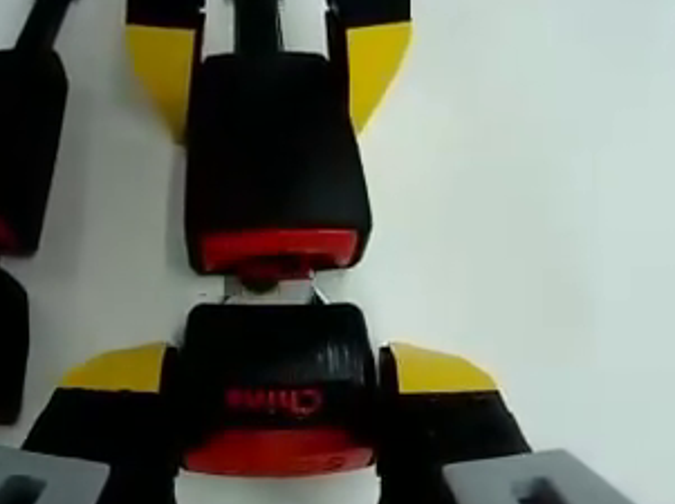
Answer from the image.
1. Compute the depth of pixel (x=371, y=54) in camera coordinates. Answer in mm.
136 millimetres
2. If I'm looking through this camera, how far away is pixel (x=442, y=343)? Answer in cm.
15.0 centimetres
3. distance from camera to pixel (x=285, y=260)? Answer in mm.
133 millimetres
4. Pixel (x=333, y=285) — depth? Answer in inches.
5.9 inches
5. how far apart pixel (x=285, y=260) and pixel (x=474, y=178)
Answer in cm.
8.4 centimetres
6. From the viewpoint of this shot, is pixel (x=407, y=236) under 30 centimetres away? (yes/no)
Yes
